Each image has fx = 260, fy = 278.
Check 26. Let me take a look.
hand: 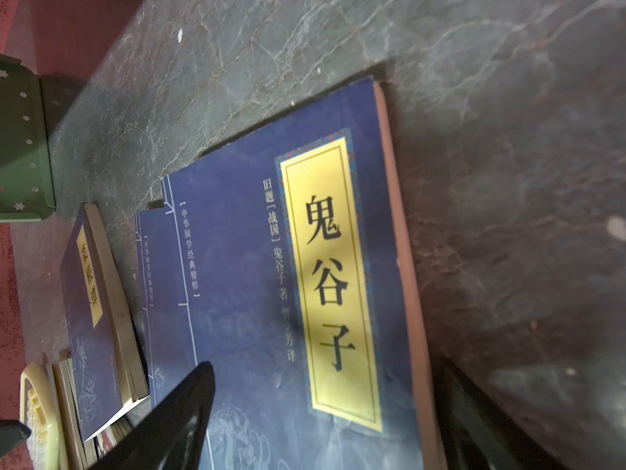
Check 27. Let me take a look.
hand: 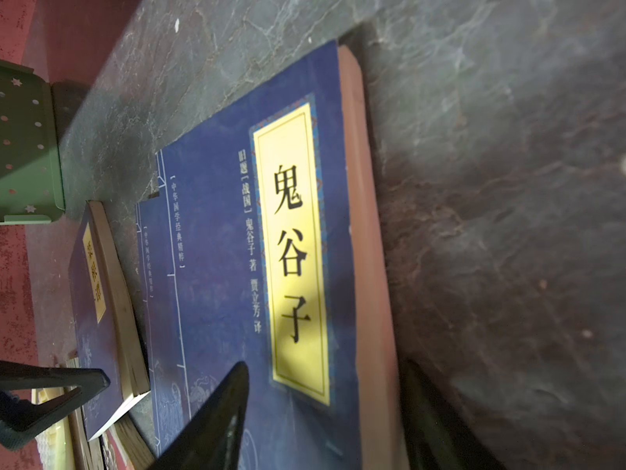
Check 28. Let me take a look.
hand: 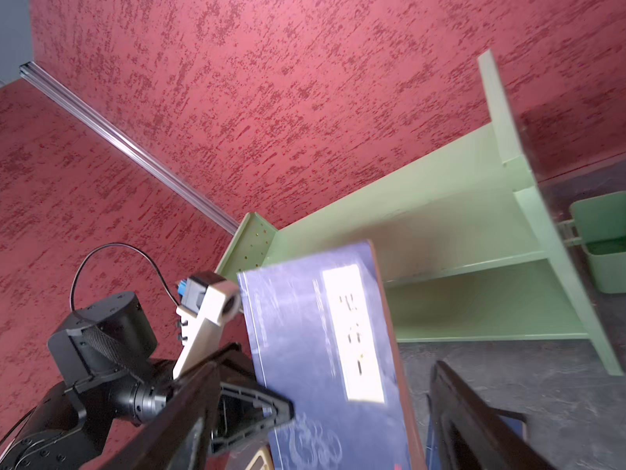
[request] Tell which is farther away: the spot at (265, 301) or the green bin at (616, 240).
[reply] green bin at (616, 240)
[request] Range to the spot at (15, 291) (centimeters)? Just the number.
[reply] 59.2
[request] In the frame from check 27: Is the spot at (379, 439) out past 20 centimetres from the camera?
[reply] No
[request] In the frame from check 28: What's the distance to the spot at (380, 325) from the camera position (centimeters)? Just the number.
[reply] 19.4
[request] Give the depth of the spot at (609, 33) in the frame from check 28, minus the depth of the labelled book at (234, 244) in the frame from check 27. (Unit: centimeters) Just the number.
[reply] 24.3
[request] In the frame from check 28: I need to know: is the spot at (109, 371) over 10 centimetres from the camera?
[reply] Yes
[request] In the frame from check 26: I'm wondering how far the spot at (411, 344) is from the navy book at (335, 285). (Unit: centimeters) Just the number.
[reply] 2.9
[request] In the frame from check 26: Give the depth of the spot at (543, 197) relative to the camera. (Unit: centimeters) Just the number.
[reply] 7.4
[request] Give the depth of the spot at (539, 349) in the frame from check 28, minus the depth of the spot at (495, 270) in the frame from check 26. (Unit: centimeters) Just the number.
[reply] 31.0
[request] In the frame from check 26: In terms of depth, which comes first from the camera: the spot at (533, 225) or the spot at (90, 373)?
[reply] spot at (533, 225)
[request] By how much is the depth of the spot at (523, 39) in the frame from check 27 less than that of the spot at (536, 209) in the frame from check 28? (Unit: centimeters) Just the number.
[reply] 11.4
